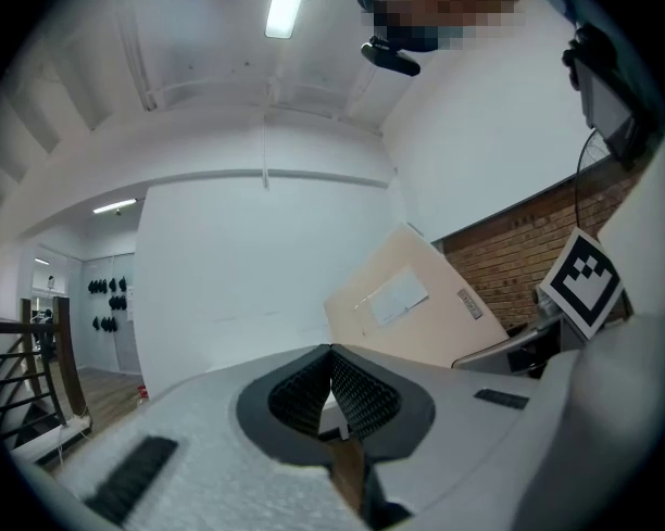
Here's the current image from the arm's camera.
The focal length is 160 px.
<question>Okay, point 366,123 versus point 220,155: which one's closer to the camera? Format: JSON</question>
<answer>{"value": "point 220,155"}</answer>
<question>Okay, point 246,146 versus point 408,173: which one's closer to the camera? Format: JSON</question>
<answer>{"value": "point 246,146"}</answer>
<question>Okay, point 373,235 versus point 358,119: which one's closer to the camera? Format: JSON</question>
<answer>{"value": "point 373,235"}</answer>
